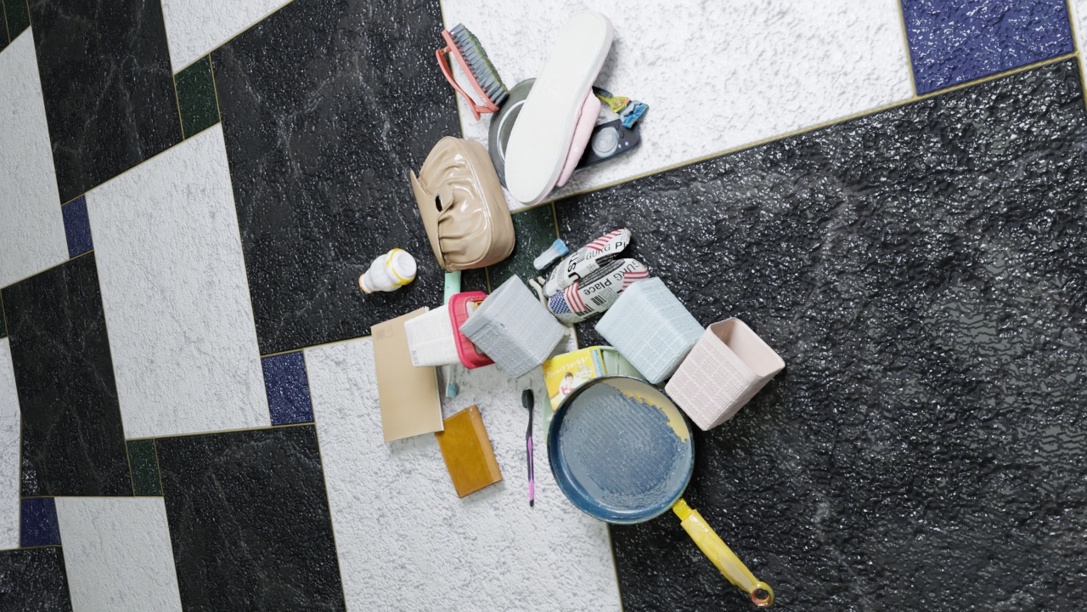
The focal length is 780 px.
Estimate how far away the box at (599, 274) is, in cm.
110.6
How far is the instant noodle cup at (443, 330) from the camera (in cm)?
121.3
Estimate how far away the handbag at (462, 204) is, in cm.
120.3
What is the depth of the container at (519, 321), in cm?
112.3
